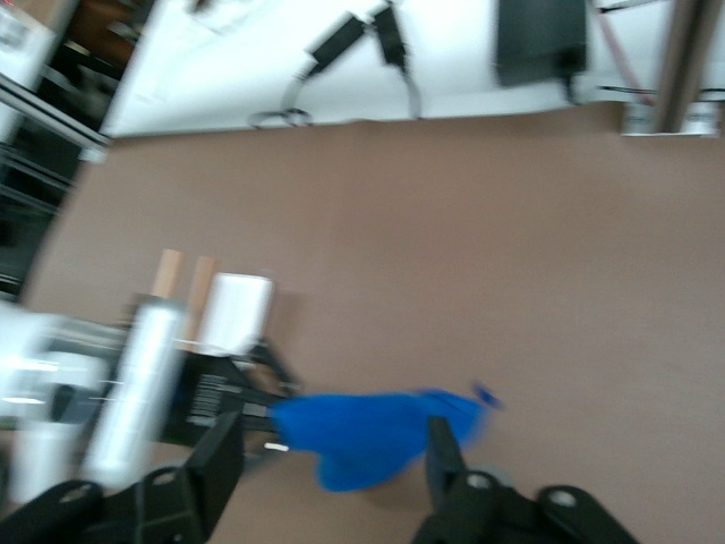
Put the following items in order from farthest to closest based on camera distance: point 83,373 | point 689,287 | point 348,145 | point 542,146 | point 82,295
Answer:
point 82,295 → point 348,145 → point 542,146 → point 689,287 → point 83,373

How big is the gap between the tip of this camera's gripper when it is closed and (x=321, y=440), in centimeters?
6.6

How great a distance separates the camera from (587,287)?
49.6 centimetres

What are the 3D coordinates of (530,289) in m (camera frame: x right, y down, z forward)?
(0.198, 0.019, 0.524)

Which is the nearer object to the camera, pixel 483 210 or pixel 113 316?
pixel 483 210

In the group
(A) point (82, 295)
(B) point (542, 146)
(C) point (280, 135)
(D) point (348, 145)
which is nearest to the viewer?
(B) point (542, 146)

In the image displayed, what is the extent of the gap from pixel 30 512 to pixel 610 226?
553mm

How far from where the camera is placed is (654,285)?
46.6cm

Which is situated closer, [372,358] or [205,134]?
[372,358]

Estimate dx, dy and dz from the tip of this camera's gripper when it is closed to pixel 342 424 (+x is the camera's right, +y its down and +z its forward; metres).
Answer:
(-0.001, 0.017, 0.058)

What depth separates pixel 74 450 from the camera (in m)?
0.26

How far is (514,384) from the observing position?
500 mm

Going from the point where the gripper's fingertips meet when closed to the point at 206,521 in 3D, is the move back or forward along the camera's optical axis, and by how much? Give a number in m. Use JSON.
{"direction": "back", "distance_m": 0.043}

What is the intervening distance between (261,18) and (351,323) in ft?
2.45

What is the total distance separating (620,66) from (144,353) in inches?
24.20

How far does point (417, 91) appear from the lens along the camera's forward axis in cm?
69.6

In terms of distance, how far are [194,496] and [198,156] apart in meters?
0.90

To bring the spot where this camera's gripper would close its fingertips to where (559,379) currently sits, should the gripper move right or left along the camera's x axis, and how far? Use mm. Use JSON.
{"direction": "right", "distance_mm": 224}

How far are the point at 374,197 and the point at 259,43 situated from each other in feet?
1.69

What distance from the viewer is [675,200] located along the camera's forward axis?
0.48 m

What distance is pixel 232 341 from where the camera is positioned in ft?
2.25

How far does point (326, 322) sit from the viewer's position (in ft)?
2.10

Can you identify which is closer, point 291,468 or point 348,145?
point 291,468

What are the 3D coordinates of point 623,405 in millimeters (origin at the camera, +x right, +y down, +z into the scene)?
(265, 135, 446)

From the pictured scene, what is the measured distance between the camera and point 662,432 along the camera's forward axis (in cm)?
42.5

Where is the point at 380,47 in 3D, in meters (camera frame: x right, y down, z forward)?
(0.025, -0.383, 0.736)

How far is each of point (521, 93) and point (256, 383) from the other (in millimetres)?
540
